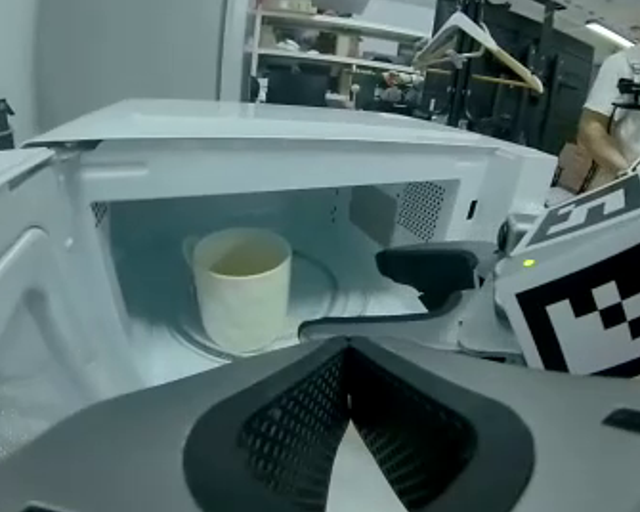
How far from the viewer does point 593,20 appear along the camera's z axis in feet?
5.825

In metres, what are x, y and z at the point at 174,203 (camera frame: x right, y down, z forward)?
(-0.205, -0.067, 0.381)

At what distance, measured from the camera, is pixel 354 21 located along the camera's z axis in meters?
2.471

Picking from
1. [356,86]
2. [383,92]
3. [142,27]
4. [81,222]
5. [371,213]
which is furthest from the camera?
[356,86]

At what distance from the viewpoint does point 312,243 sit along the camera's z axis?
0.462 metres

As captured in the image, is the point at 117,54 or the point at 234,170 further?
the point at 117,54

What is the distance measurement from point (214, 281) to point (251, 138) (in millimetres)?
132

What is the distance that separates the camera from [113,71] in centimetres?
52.4

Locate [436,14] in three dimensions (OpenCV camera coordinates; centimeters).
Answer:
(61.6, -126.2, 109.7)

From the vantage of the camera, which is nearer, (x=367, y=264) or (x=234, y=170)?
(x=234, y=170)

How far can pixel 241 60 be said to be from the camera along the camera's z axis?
1.845ft

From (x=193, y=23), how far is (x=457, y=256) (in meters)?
0.722

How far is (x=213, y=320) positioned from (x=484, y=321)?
0.720ft

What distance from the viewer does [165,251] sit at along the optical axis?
386 millimetres

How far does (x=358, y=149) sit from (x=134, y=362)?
0.228 metres

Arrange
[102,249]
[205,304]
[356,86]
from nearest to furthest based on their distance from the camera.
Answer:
[102,249] < [205,304] < [356,86]

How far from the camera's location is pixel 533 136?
1.324m

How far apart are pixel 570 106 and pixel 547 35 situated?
49.7cm

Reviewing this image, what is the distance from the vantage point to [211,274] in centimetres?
23.1

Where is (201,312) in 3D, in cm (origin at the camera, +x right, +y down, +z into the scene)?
(-10.9, 5.5, 26.5)

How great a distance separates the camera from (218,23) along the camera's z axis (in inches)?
19.96

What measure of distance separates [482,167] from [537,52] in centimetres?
160.0

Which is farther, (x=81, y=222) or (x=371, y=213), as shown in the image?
(x=371, y=213)
